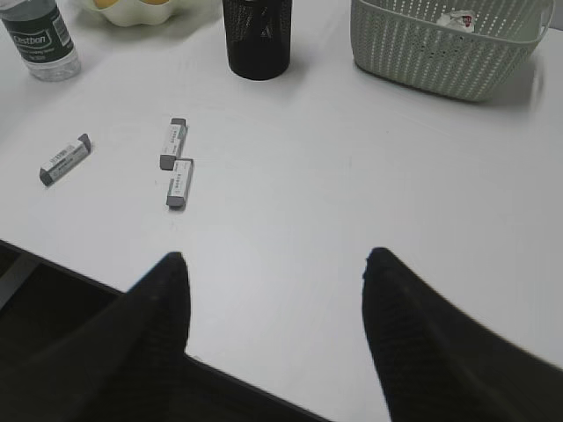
end effector lateral offset to the pen holder at 257,24 ... Left 1.5cm.
jaws-to-basket at 399,44 translation ... Right 13.6cm, up 2.8cm, forward 38.3cm.
fingertip plane to the pen holder at 257,24 ... 39.2cm.
